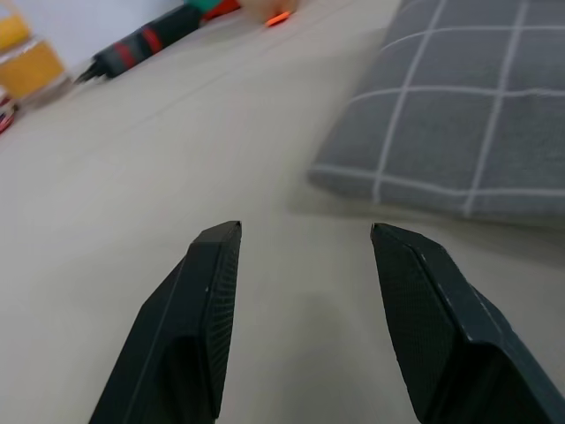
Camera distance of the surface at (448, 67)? 145 mm.
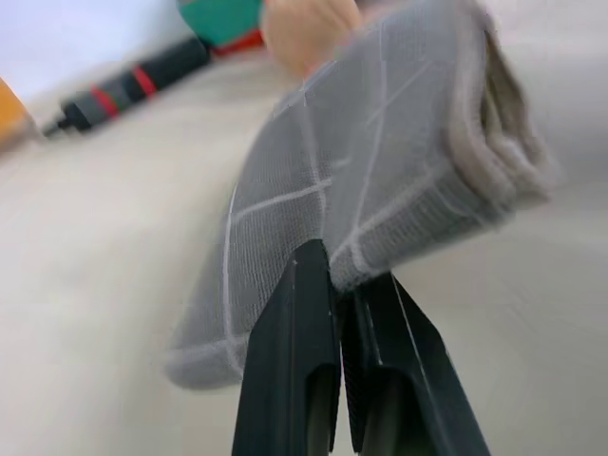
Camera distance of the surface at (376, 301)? 66 mm.
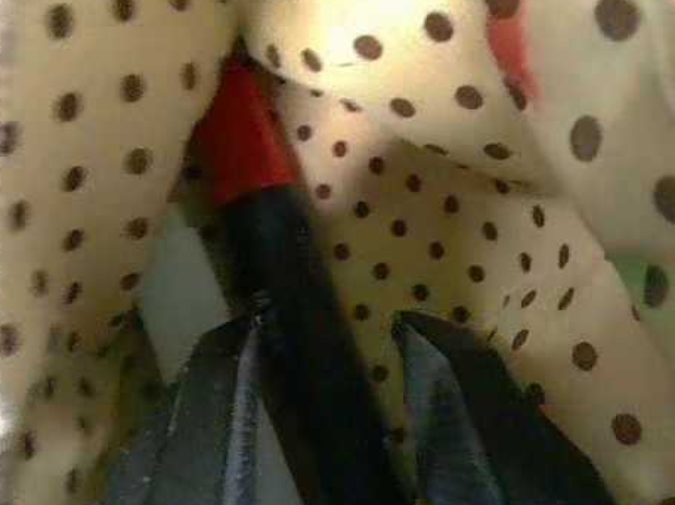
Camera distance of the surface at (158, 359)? 106 mm.
